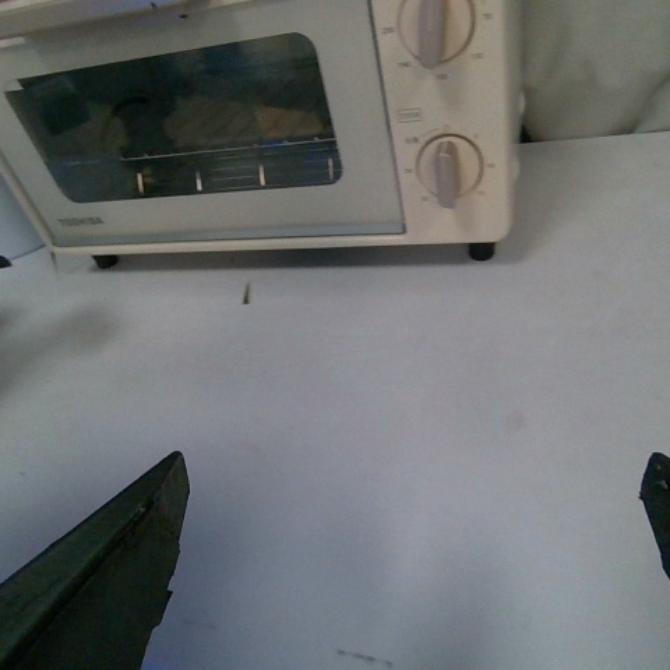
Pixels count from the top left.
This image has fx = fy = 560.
### What distance is the handle at column 20, row 21 from the robot's fingertips?
34.5 cm in a straight line.

